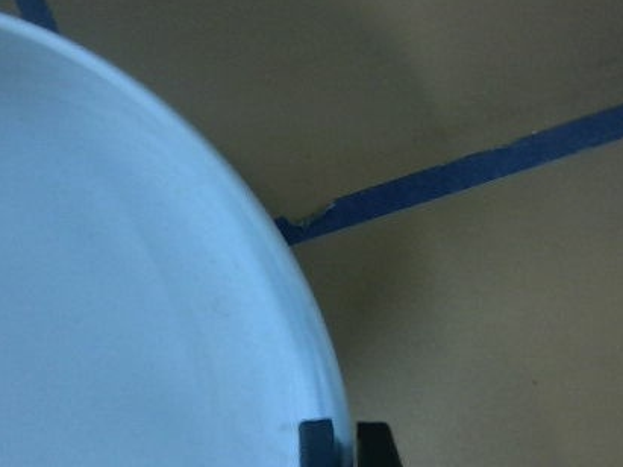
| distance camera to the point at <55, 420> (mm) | 206 |
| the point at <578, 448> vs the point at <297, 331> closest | point at <297, 331> |
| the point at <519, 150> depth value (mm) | 218 |
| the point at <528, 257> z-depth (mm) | 224 |
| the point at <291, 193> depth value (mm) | 225 |
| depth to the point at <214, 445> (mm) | 199 |
